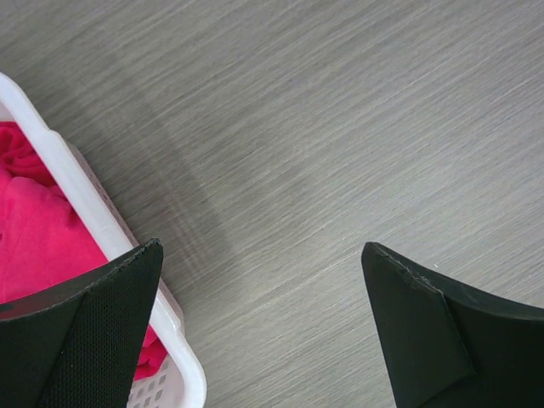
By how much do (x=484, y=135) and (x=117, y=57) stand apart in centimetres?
33.1

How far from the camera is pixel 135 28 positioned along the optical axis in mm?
286

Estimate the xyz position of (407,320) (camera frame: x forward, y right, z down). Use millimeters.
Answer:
(103, 42, 36)

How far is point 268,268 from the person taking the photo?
0.310 m

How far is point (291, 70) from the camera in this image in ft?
0.951

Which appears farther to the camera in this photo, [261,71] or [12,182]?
[261,71]

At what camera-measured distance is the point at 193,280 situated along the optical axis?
0.311m

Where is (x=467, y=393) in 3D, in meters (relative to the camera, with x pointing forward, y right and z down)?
(0.075, 0.045, 0.043)

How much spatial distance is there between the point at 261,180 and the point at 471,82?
0.205 metres

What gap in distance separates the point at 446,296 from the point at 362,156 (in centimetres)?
22.7

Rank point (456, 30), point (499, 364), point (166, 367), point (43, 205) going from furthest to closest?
point (456, 30), point (166, 367), point (43, 205), point (499, 364)

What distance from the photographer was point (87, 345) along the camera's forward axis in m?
0.085

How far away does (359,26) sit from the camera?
0.938 feet

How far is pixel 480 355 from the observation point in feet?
0.225

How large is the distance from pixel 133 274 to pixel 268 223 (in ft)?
0.640

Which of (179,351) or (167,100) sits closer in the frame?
(179,351)

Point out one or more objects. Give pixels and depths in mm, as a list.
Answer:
- white slotted basket [98,217]: 198 mm

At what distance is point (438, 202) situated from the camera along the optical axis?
11.93 inches
